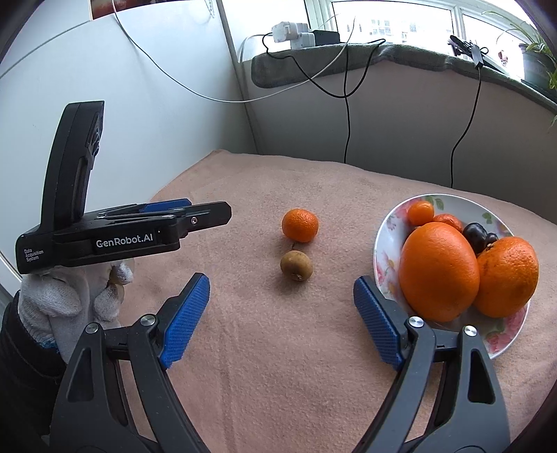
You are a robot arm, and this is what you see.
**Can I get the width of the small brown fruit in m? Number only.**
0.030

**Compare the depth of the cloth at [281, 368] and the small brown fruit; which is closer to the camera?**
cloth

